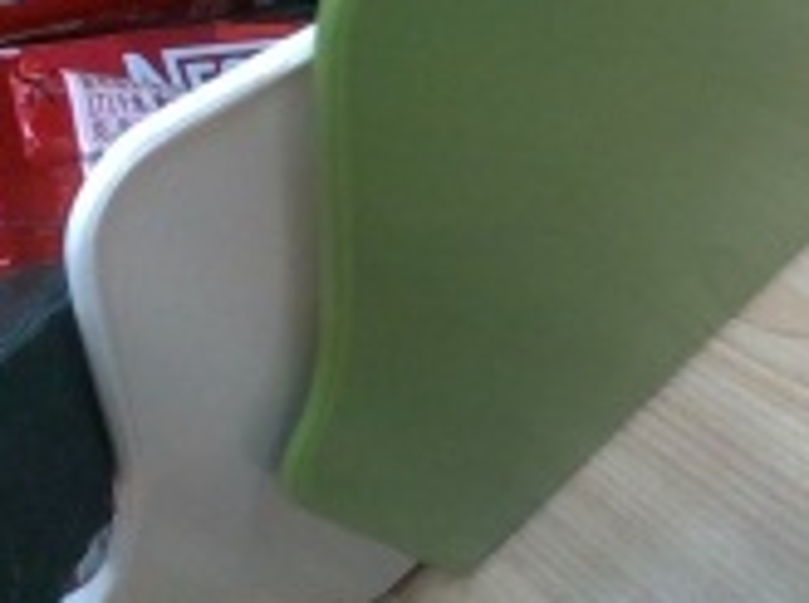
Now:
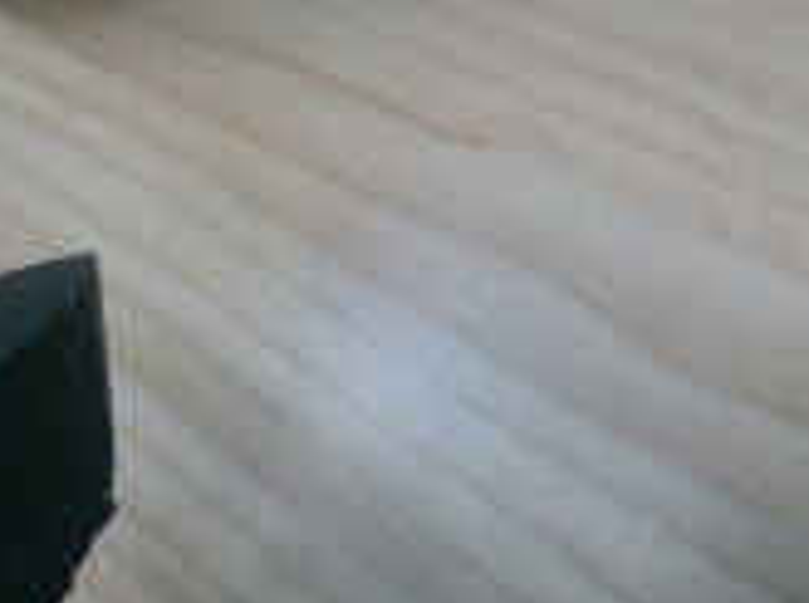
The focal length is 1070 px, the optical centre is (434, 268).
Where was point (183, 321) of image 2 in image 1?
out of view
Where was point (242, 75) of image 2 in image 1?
out of view
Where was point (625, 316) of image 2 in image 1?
out of view
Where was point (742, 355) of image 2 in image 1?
out of view
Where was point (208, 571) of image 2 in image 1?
out of view
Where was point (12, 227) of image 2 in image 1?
out of view
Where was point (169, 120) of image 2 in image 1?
out of view
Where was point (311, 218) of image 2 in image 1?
out of view
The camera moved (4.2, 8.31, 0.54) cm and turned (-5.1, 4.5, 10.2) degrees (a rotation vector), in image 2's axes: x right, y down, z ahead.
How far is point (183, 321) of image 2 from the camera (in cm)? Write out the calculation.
Match in image 1: out of view, so can't triangulate
Depth ≈ 14.0 cm
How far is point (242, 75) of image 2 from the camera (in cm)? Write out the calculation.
Match in image 1: out of view, so can't triangulate
Depth ≈ 16.6 cm
